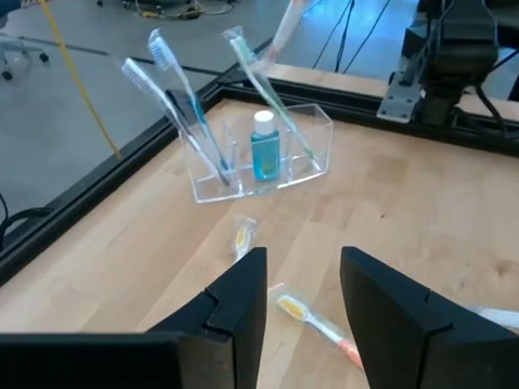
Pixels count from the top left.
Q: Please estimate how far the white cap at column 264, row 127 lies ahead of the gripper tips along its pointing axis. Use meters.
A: 0.316 meters.
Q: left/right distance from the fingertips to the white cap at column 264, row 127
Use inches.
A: Best guess: 0.6 inches to the left.
